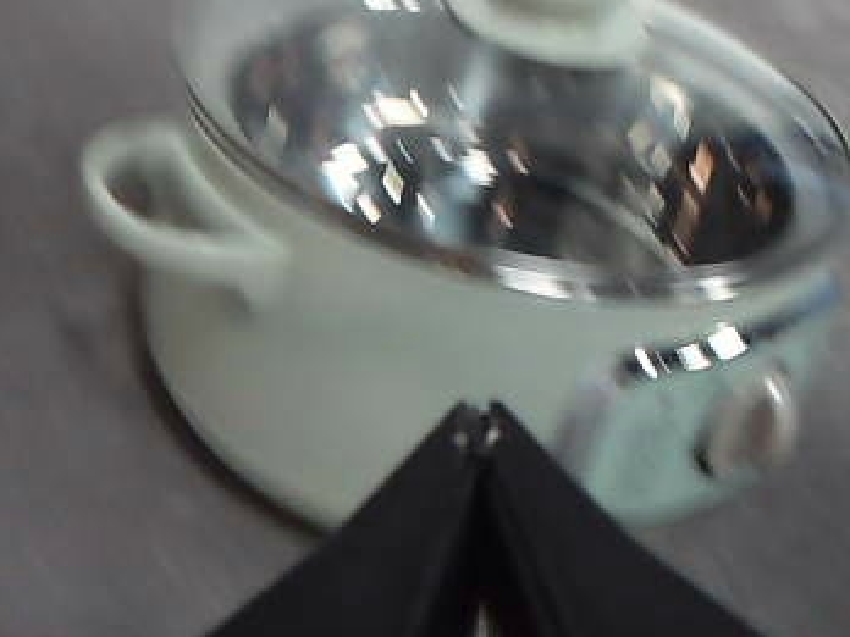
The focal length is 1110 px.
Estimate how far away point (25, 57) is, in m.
0.601
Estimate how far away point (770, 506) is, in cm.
44.3
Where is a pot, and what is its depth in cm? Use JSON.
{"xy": [587, 281], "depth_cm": 30.2}
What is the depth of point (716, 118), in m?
0.462
